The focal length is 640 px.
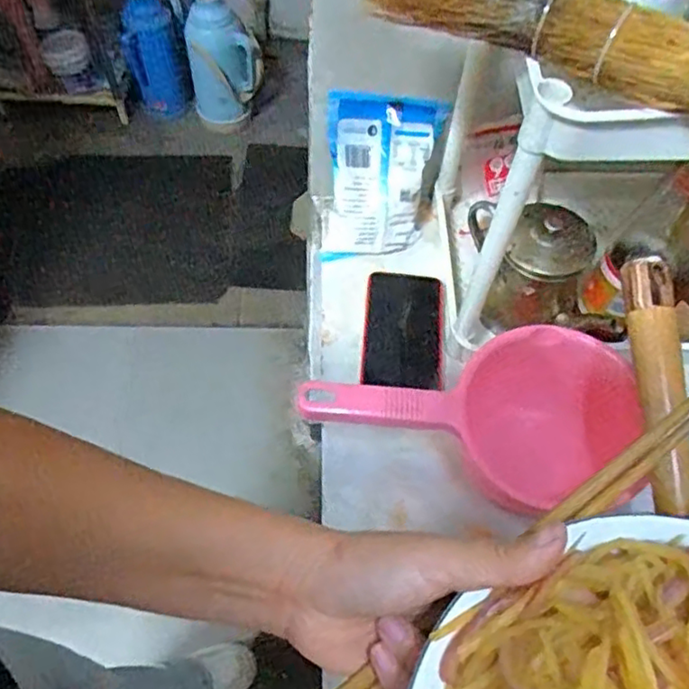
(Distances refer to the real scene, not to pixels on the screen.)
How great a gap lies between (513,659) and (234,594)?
0.376ft

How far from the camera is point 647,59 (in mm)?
338

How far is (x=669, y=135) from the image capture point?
1.225ft

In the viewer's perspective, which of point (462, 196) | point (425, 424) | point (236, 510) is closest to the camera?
point (236, 510)

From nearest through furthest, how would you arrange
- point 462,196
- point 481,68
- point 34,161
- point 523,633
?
point 523,633 < point 481,68 < point 462,196 < point 34,161

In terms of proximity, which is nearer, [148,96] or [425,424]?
[425,424]

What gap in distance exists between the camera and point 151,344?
56.33 inches

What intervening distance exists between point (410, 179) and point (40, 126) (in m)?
1.493

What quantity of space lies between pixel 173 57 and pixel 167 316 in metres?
0.683

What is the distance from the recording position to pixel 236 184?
182.3 cm

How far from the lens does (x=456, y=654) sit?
0.244 m

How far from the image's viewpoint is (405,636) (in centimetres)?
26.3

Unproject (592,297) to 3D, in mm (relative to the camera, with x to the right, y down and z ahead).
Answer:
(235, -45, 610)

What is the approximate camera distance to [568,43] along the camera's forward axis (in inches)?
13.86

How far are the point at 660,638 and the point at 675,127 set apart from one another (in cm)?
28.5

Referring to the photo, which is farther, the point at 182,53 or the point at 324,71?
the point at 182,53

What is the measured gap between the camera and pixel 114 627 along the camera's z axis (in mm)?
1067

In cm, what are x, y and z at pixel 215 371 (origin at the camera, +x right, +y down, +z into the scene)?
(-28.2, 5.8, 140.9)

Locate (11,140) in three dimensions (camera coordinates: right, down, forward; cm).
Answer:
(-92.1, -56.5, 177.6)

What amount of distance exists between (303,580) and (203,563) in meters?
0.044

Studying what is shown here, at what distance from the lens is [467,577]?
0.247m

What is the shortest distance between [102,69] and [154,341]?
2.647ft
